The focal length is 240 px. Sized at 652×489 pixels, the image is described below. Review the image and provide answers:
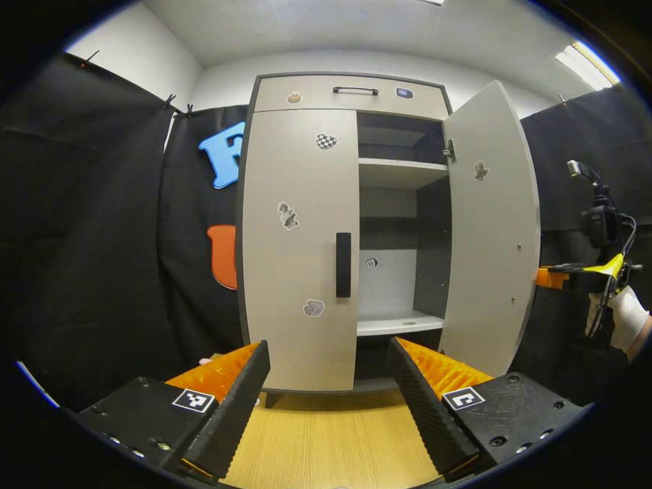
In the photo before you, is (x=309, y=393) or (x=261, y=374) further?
(x=309, y=393)

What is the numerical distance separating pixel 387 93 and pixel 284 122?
0.278m

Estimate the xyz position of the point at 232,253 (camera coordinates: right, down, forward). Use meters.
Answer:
(-0.391, 0.044, 0.930)

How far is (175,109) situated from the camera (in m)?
0.799

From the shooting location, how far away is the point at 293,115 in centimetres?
47.3

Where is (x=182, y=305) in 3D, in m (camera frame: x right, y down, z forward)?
(-0.667, 0.324, 0.914)

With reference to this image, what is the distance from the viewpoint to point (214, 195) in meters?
0.905

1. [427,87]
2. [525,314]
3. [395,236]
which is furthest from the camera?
[395,236]

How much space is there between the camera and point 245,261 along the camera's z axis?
48.8cm

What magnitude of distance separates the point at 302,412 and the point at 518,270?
719mm

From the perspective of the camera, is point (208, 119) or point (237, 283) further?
point (208, 119)

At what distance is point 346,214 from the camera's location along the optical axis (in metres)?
0.493

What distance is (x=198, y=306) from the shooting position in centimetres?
92.5

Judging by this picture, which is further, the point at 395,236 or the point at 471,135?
the point at 395,236

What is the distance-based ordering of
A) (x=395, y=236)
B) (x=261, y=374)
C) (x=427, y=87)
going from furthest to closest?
(x=395, y=236) > (x=427, y=87) > (x=261, y=374)

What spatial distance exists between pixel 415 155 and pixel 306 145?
1.400 feet

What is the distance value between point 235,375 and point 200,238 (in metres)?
0.954

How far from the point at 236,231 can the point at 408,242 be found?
1.897 feet

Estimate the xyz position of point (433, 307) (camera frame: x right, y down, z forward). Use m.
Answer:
(0.322, 0.217, 0.635)

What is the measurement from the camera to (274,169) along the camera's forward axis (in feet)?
1.568

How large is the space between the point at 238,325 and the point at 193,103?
4.221 feet

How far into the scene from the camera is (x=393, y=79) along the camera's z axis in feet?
1.547

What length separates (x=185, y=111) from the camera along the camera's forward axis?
874 mm
